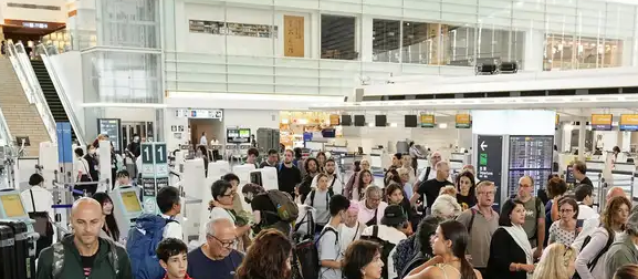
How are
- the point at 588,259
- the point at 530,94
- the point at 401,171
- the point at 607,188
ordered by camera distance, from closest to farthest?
the point at 588,259, the point at 401,171, the point at 607,188, the point at 530,94

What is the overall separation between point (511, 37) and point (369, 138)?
11589mm

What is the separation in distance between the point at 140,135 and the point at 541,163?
25283mm

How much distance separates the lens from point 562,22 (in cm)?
3910

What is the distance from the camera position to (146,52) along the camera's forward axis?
32629 mm

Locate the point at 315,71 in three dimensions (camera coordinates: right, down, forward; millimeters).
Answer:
(-99, -3510, 35505)

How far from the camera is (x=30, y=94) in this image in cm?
3378

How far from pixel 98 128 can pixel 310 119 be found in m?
11.0

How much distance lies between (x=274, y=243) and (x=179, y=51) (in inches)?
1199

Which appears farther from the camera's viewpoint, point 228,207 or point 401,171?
point 401,171

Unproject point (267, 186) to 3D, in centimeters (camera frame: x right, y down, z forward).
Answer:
(-95, 89, 1262)

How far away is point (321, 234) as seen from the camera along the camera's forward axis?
242 inches

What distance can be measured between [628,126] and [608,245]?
52.3 ft

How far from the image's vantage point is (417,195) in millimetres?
8836

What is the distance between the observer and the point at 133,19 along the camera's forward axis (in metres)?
32.4

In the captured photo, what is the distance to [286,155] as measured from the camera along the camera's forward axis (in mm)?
12491

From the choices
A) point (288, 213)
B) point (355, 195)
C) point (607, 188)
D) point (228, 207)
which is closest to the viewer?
point (228, 207)

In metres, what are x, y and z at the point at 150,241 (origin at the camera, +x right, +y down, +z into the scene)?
(-1.41, 0.88, 5.81)

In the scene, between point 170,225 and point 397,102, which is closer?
point 170,225

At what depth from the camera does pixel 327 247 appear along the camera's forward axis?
596 cm

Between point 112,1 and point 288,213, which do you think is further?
point 112,1

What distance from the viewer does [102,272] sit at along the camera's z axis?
3.92 meters

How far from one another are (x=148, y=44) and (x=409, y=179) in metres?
23.7
